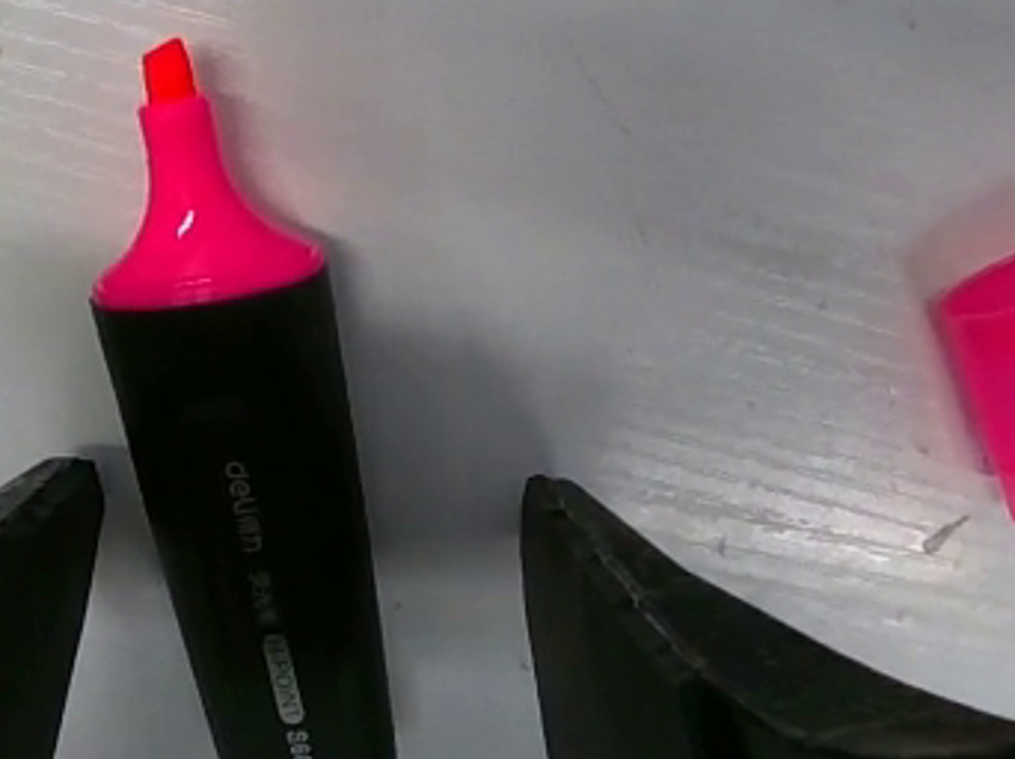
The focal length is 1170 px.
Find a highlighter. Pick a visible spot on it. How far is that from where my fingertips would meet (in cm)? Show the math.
Where the fingertips would meet: pixel (299, 499), depth ≈ 14.9 cm
Highlighter: pixel (218, 330), depth ≈ 13.0 cm
Forward = object depth − fingertip depth = 13.0 − 14.9 = -1.9 cm
Right of the fingertips ≈ -0.8 cm
Down from the fingertips ≈ -2.1 cm
Straight-line distance = √(forward² + right² + down²) = √((-1.9)² + (-0.8)² + (-2.1)²) = 2.9 cm
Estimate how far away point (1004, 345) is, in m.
0.13
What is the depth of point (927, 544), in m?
0.15
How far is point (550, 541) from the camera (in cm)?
12.3
